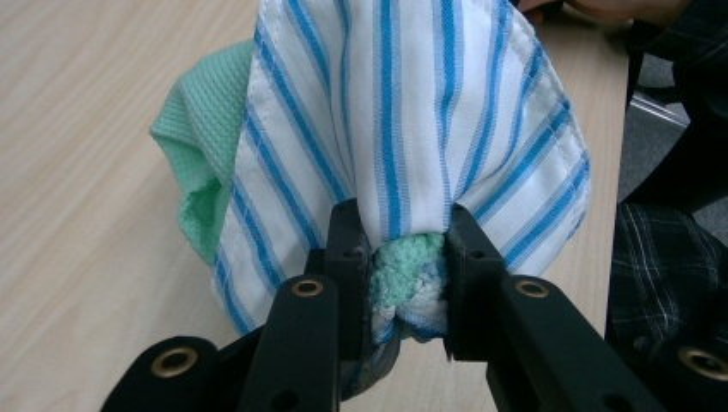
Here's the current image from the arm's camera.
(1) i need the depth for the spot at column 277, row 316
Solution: 6.4 centimeters, roughly.
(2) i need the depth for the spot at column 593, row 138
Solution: 26.2 centimeters, roughly.
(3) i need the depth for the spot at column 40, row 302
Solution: 17.3 centimeters, roughly.
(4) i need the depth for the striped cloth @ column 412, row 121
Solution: 8.7 centimeters, roughly.
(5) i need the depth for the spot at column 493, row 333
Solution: 7.7 centimeters, roughly.
